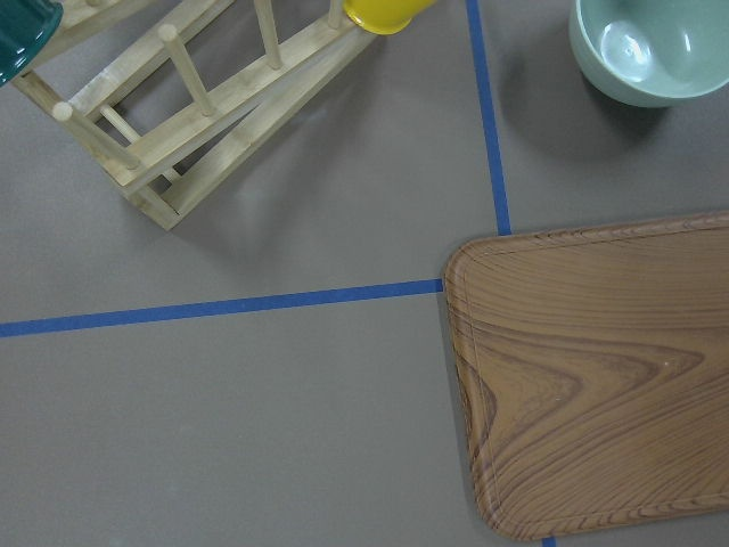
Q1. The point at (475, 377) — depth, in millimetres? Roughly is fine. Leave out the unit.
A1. 380

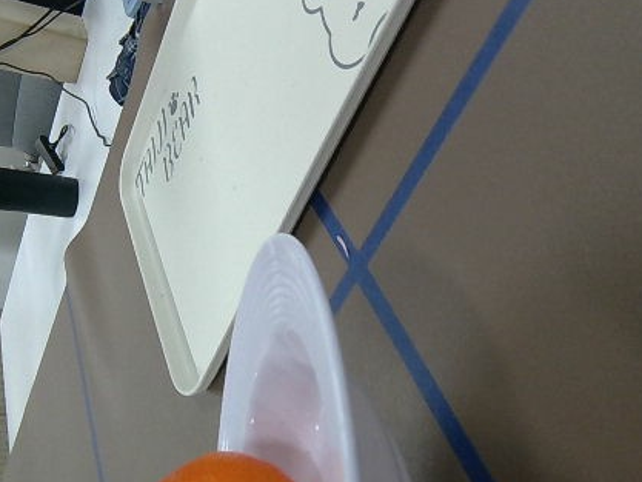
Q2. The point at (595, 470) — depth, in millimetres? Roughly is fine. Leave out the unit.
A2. 233

